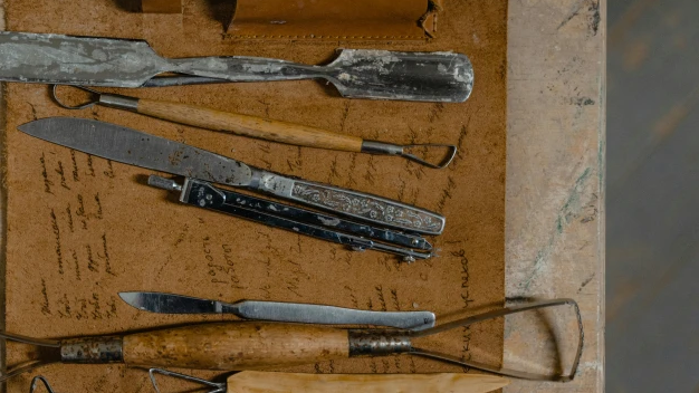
Operator: I need the length of the long knife blade at (223, 171).
Options: 12.1 in | 8.3 in | 5.7 in | 3.9 in
Robot: 8.3 in
Operator: Checking: how far is the metal spatula at (218, 68) from my camera right now?
Options: 55.0 in | 20.1 in | 33.2 in | 12.2 in
Robot: 20.1 in
Operator: Range to the long knife blade at (223, 171)?
Options: 10.8 in | 5.8 in | 3.1 in | 20.1 in
Robot: 20.1 in
